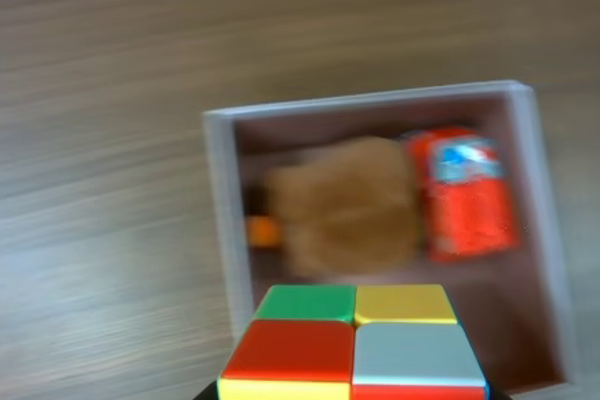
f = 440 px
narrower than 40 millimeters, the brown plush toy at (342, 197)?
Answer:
No.
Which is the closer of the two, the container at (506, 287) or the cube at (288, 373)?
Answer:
The closer one is the cube.
